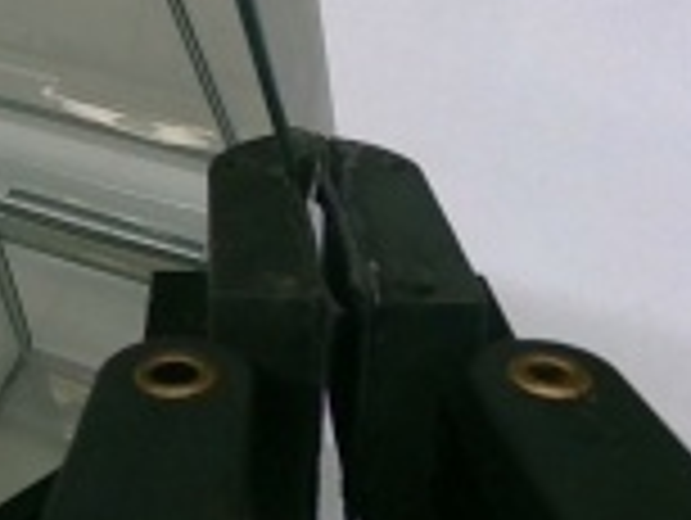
* **camera depth of the point at (88, 345):** 16.1 centimetres.
* **closer to camera (the point at (368, 106) vs the point at (268, 341)):** The point at (268, 341).
* **deeper of the point at (273, 223) and the point at (512, 146):** The point at (512, 146).
* **the point at (273, 223) distance from the point at (657, 287):** 11.8 centimetres.
